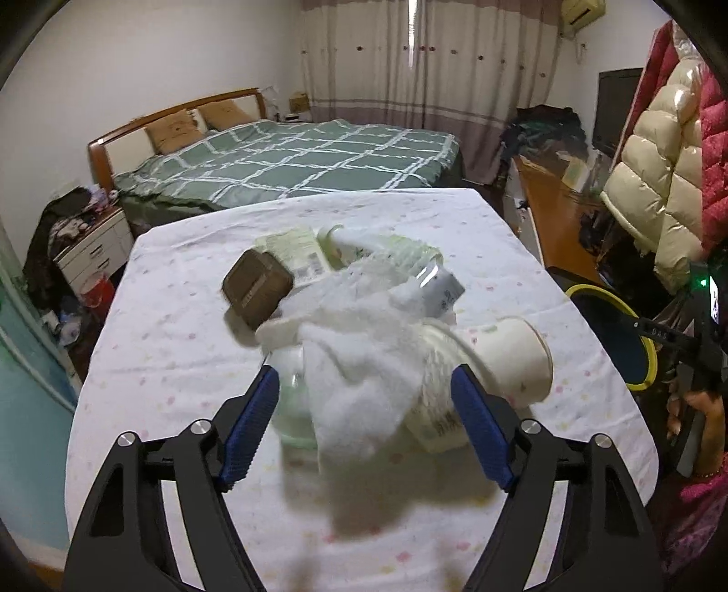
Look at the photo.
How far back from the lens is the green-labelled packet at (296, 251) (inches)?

12.2

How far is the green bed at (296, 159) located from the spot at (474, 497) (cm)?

151.5

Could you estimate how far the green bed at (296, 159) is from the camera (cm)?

131.4

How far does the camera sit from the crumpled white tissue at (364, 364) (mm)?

148

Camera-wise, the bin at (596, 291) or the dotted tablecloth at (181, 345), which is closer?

dotted tablecloth

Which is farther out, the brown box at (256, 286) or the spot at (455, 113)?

spot at (455, 113)

